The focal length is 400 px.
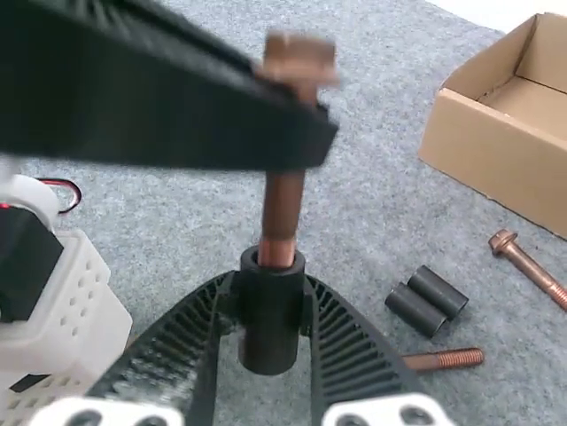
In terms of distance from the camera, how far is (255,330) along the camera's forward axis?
11.5 centimetres

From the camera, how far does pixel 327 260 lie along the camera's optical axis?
0.916 feet

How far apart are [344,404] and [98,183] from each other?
305 millimetres

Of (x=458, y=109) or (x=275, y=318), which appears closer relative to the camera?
(x=275, y=318)

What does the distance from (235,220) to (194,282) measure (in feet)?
0.19

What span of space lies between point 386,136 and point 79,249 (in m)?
0.28

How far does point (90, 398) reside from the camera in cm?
7.6

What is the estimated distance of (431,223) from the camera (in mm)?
299

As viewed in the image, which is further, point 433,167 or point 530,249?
point 433,167

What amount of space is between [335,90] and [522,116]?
0.18 meters

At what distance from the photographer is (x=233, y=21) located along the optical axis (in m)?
0.51

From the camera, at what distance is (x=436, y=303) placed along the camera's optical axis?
0.24m

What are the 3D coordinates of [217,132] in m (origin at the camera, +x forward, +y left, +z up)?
(0.068, 0.013, 0.014)

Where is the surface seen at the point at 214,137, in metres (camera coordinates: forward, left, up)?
(0.068, 0.013, 0.013)

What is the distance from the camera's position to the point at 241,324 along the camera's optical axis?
0.12 metres

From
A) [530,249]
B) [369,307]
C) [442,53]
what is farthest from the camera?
[442,53]

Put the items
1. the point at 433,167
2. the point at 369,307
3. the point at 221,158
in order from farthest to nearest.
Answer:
the point at 433,167, the point at 369,307, the point at 221,158

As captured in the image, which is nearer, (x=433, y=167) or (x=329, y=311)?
(x=329, y=311)

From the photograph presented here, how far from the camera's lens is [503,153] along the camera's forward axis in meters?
0.28

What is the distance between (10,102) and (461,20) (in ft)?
1.87

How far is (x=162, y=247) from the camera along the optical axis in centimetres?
28.6

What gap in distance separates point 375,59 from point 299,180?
0.39 metres

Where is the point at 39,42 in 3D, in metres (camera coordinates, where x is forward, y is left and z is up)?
(0.049, 0.031, 0.021)
